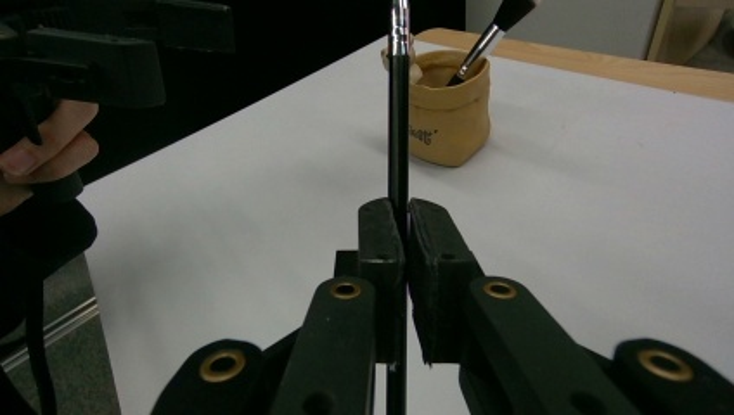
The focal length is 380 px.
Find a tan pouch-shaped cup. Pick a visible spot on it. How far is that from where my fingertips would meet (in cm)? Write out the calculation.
Where the fingertips would meet: pixel (396, 229), depth ~ 11.2 cm
Tan pouch-shaped cup: pixel (449, 108), depth ~ 29.3 cm
Ahead = object depth - fingertip depth = 29.3 - 11.2 = 18.1 cm
Right of the fingertips ~ 5.6 cm
Down from the fingertips ~ -8.4 cm
Straight-line distance = sqrt(ahead**2 + right**2 + down**2) = sqrt(18.1**2 + 5.6**2 + (-8.4)**2) = 20.7 cm
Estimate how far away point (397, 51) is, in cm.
8.9
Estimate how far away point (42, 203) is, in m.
0.22
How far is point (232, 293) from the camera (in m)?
0.28
